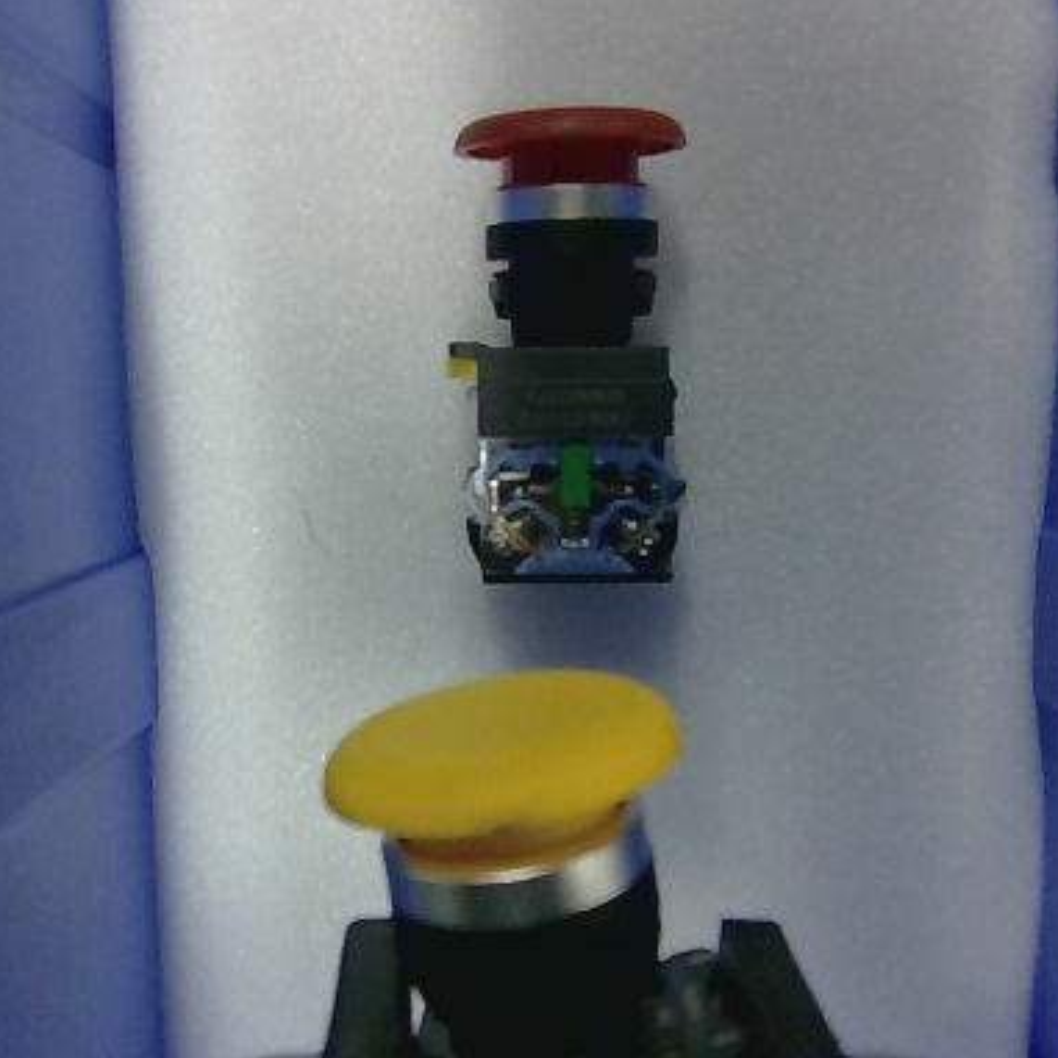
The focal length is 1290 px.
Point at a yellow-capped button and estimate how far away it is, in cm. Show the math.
Position in the image: (540, 751)
Edge pixels: (334, 756), (676, 756)
Apparent size = 676 - 334 = 342 px
Actual size ≈ 3.9 cm
Depth = focal length · actual size / apparent size = 1290 · 3.9 / 342 = 14.7 cm
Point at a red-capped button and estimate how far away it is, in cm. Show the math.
Position in the image: (559, 145)
Edge pixels: (456, 151), (684, 140)
Apparent size = √((684 - 456)² + (151 - 140)²) = 228 px
Actual size ≈ 3.7 cm
Depth = focal length · actual size / apparent size = 1290 · 3.7 / 228 = 20.9 cm
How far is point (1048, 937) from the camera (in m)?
0.244
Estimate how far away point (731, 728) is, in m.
0.247
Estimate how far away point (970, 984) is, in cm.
24.9
